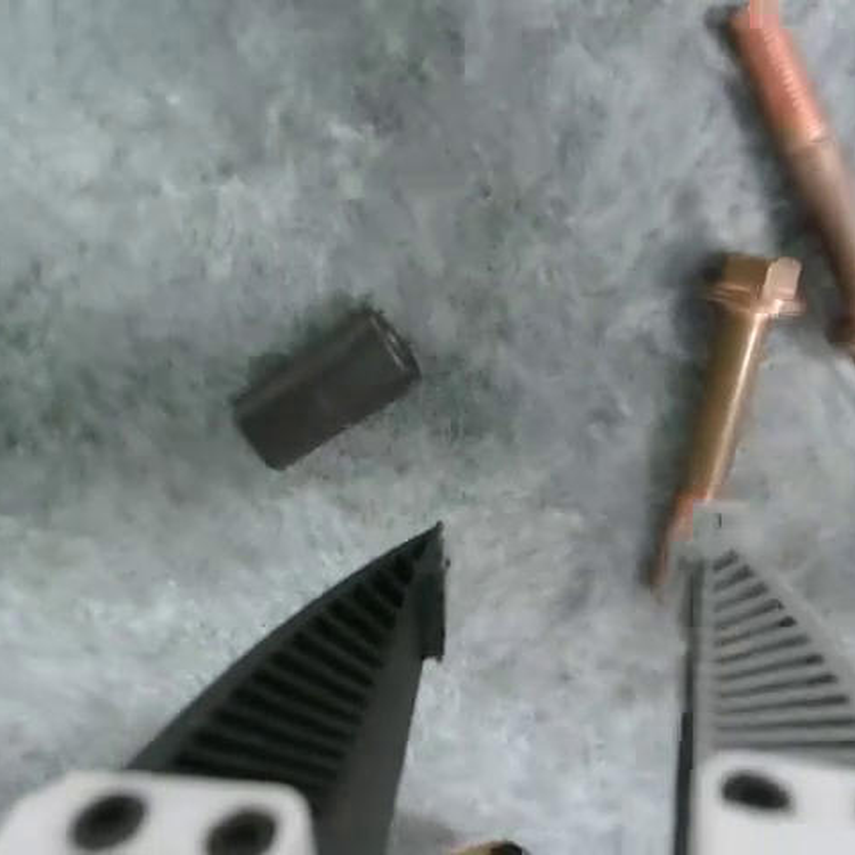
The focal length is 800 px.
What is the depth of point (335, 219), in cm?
16.2
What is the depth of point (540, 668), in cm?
18.1
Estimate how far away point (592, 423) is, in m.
0.170
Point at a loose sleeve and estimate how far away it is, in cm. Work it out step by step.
Pixel: (325, 387)
Edge pixels: (247, 439), (400, 337)
Size in the image = sqrt((400 - 247)^2 + (439 - 337)^2) = 184 px
True size: about 3.6 cm
Depth = focal length * true size / size in the image = 800 * 3.6 / 184 = 15.7 cm
